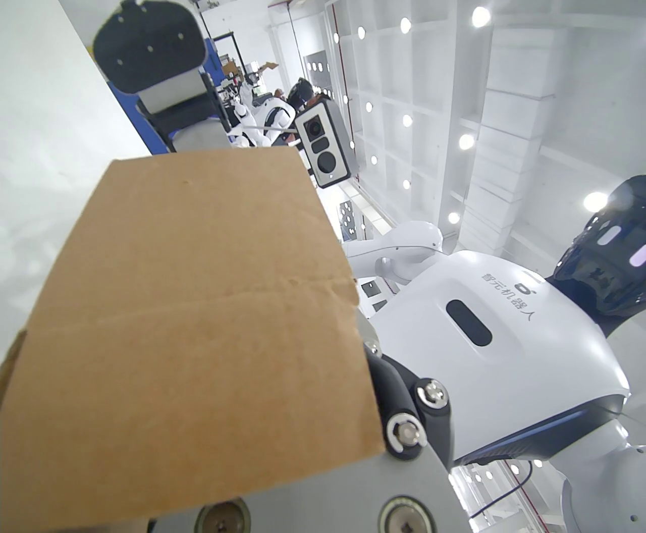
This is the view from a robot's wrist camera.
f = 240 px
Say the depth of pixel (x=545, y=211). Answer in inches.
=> ~185.8 in
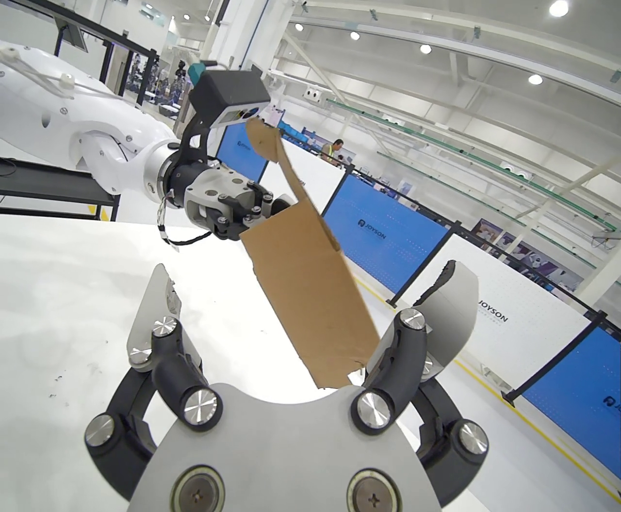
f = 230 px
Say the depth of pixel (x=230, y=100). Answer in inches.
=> ~7.4 in
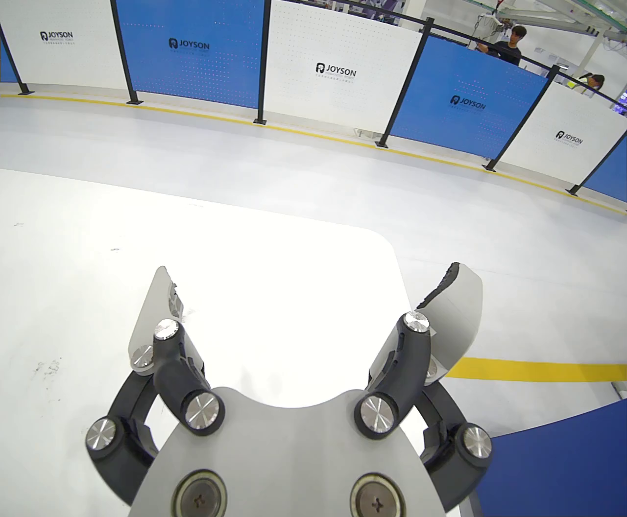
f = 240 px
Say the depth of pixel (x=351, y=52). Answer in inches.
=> ~79.3 in
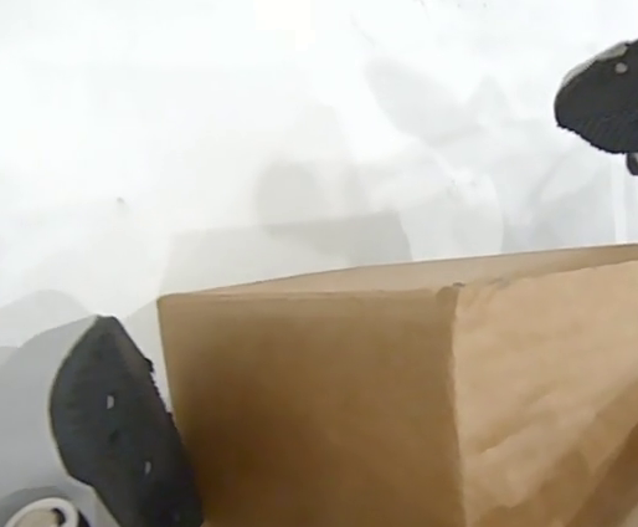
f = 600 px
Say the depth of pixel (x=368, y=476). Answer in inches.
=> ~3.4 in
